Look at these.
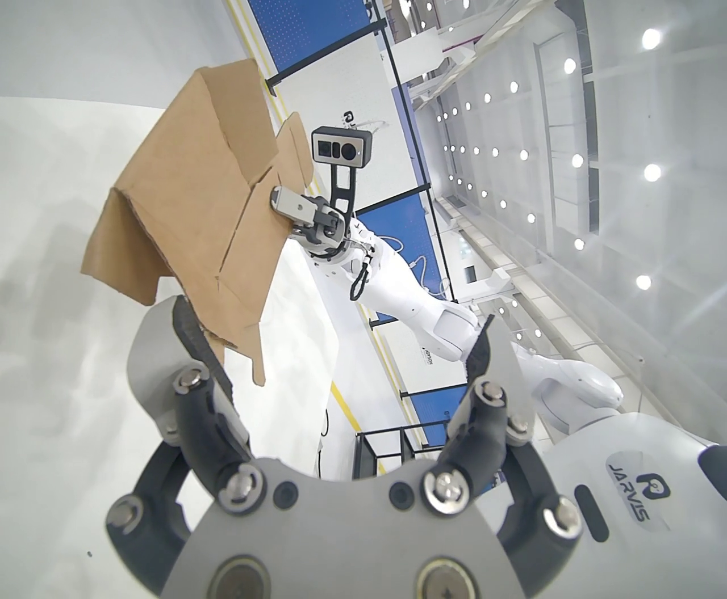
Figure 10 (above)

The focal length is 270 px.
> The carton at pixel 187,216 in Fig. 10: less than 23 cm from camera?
Yep.
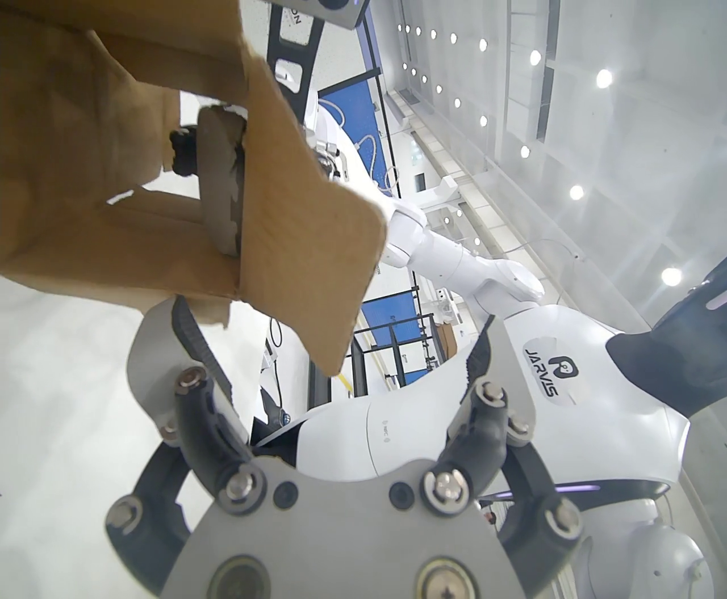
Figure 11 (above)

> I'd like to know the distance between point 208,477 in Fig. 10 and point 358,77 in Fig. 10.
Going straight from point 208,477 in Fig. 10 to point 358,77 in Fig. 10 covers 316.4 cm.
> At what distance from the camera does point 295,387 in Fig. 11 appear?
The distance from the camera to point 295,387 in Fig. 11 is 195.2 cm.
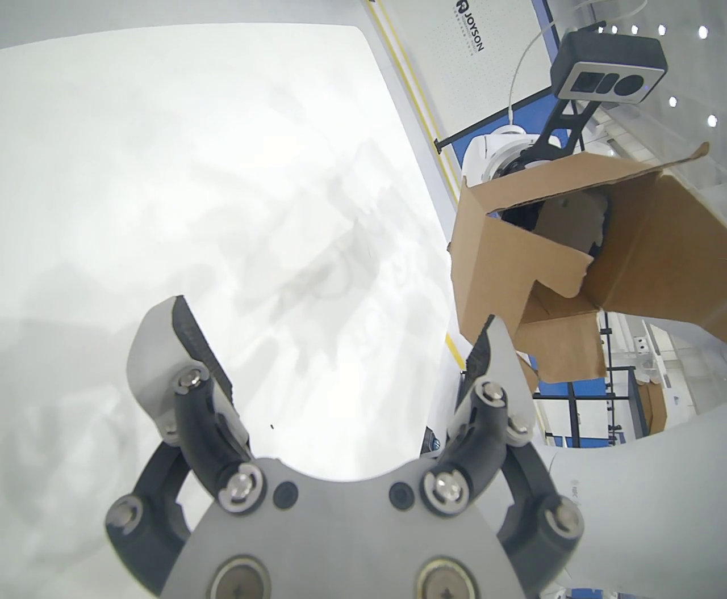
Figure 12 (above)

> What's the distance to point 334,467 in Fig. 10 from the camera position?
From where the picture was taken, point 334,467 in Fig. 10 is about 177.1 cm away.
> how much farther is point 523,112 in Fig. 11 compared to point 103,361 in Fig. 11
Along the depth axis, point 523,112 in Fig. 11 lies beyond point 103,361 in Fig. 11 by 365.3 cm.
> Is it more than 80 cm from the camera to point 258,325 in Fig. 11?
Nope.
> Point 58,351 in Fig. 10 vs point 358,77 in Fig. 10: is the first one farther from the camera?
Nope.
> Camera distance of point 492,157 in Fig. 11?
Seen from the camera, point 492,157 in Fig. 11 lies at a depth of 496.7 cm.
